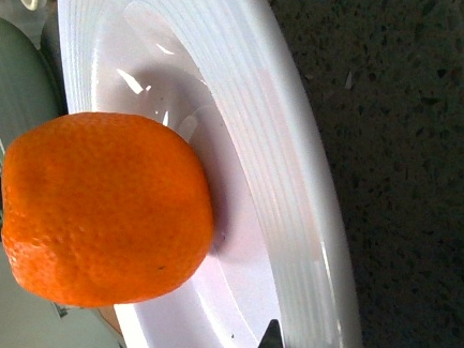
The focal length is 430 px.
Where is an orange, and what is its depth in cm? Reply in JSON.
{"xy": [104, 209], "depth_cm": 12.4}
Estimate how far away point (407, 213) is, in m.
0.101
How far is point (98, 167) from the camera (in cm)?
12.6
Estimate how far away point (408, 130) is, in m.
0.092
